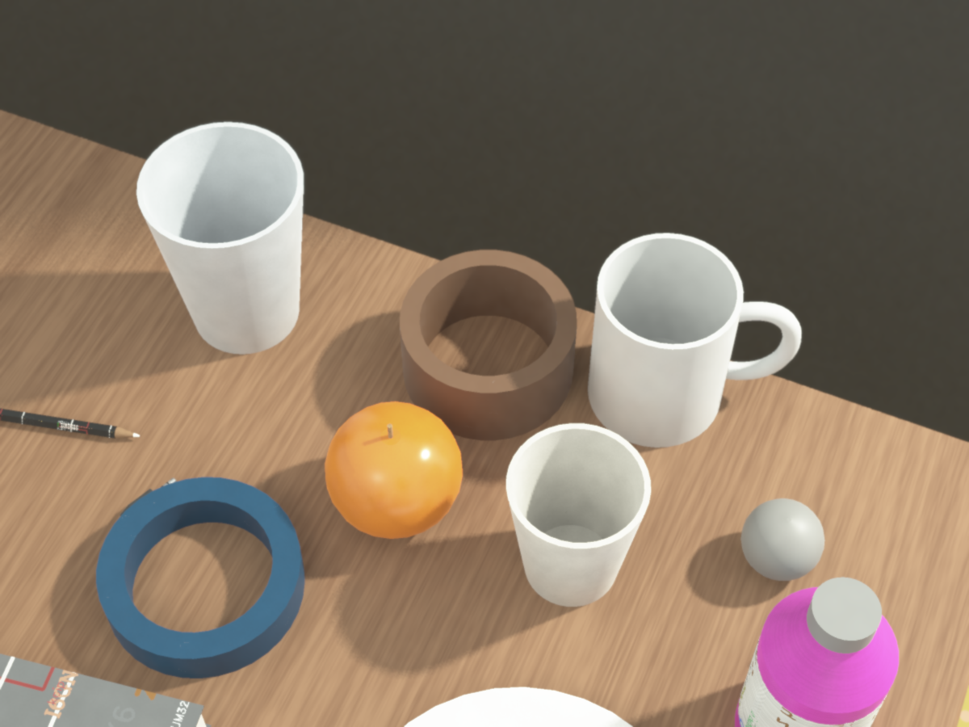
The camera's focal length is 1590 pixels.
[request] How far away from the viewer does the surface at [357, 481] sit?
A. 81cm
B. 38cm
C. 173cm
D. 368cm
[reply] A
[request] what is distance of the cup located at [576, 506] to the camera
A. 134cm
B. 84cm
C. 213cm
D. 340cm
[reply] B
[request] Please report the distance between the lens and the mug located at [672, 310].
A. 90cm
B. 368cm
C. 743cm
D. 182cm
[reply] A
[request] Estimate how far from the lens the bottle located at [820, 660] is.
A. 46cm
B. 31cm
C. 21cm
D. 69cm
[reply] D
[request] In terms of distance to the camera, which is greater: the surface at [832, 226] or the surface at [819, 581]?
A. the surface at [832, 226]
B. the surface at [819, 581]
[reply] A
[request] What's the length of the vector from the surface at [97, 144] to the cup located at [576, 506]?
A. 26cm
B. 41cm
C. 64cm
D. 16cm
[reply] B
